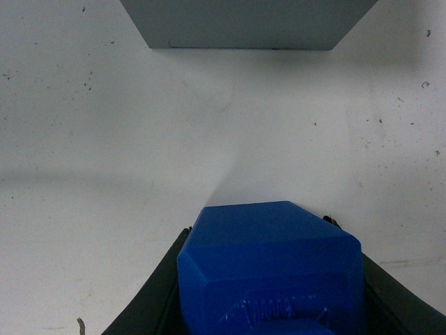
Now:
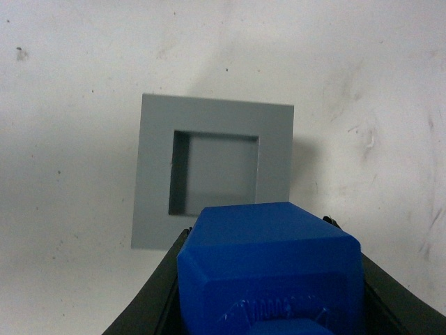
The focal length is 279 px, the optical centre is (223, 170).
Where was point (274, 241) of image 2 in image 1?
on the gripper
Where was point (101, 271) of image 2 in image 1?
[54, 129]
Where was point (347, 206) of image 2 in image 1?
out of view
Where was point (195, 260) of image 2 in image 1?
on the gripper
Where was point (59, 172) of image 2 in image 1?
out of view
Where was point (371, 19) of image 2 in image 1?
out of view
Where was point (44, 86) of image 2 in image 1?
out of view
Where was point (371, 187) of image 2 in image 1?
out of view
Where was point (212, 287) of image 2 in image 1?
on the gripper
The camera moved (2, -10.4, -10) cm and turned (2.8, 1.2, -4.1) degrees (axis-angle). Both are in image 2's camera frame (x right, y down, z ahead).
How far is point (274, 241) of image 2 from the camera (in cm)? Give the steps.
In image 1: it moves with the camera, so can't triangulate
Estimated depth ≈ 6.6 cm
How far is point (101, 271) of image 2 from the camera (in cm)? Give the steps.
In image 1: (54, 129)
Lens distortion: small
With the camera's turn undone = (54, 129) rotated by (-2.8, -1.2, 4.1) degrees = (50, 130)
Disparity in y = 130 − 271 = -141 px
Pixels from centre = 130 − 170 = -40 px
Depth = (focal length × move down − pixels from centre × move ahead) / disparity = (279 × (-10.4) − (-40) × (-10)) / (-141) = (-2901.6 − 400) / (-141) = -3301.6 / (-141) = 23.4 cm
